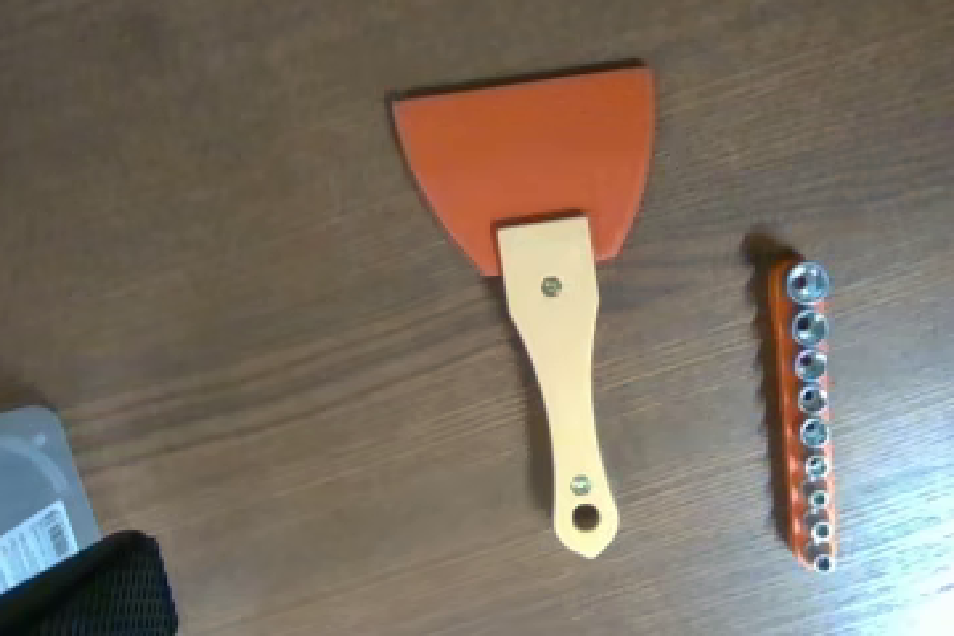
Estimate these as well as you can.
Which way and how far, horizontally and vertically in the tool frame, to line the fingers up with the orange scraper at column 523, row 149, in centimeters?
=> Go 2.0 cm left and 2.5 cm down.
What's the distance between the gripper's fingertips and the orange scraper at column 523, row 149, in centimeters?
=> 24.2 cm, roughly.
